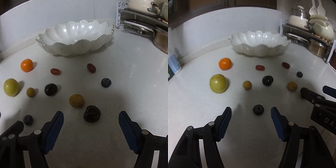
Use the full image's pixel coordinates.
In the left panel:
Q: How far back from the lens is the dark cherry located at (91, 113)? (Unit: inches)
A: About 5.9 in.
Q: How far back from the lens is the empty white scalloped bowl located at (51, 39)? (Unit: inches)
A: About 14.1 in.
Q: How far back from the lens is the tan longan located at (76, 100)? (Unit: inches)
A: About 6.6 in.
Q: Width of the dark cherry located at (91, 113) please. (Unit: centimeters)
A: About 2.6 cm across.
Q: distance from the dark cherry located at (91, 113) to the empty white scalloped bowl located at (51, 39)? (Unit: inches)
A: roughly 14.0 in
